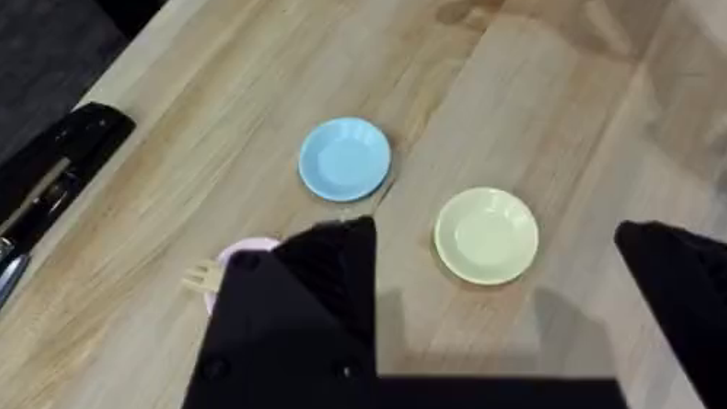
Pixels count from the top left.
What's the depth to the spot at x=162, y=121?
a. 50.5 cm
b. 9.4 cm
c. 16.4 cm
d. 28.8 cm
a
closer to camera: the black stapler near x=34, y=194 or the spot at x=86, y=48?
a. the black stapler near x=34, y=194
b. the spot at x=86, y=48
a
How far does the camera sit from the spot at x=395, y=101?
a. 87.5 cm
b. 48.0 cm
b
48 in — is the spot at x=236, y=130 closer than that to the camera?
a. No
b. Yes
b
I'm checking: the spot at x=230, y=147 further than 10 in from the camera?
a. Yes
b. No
a
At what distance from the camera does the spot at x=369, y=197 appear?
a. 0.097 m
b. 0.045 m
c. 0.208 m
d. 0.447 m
d
